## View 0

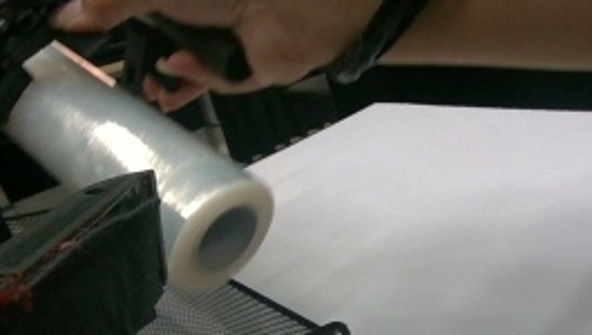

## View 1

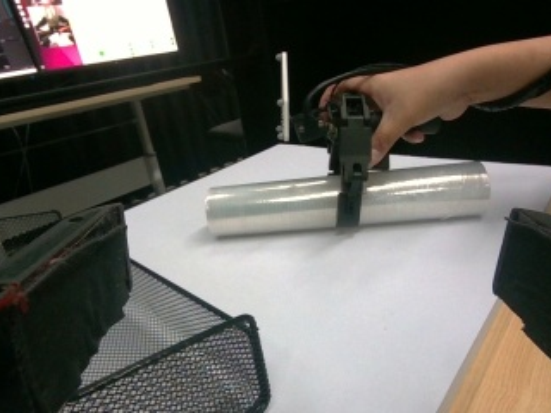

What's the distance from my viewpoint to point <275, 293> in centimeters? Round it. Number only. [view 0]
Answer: 37
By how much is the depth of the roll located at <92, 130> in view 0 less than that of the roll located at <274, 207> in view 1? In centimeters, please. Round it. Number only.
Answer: 18
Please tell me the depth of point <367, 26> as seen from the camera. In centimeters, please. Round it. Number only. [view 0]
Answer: 18
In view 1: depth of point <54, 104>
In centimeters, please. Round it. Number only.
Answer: 118
